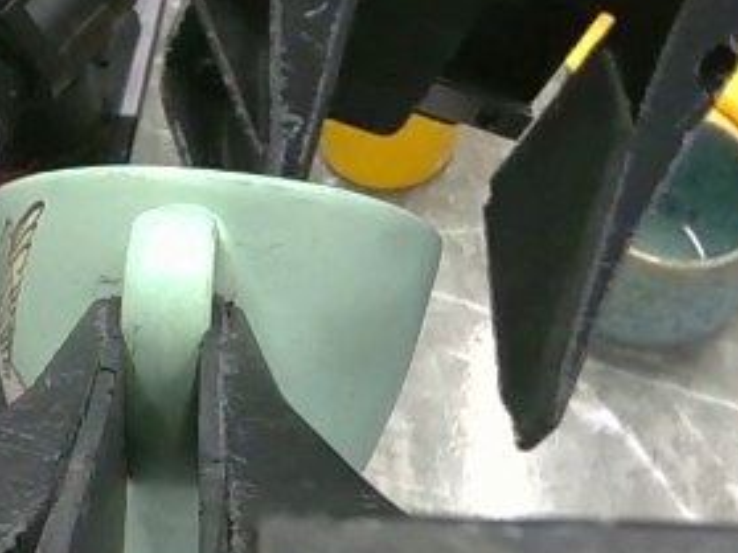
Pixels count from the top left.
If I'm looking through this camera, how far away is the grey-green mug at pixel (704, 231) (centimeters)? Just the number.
56.6
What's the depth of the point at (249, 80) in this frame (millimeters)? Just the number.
197
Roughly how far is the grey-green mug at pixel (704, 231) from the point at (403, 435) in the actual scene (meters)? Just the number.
0.189
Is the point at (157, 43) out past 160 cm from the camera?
Nope.
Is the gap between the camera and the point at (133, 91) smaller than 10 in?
Nope.
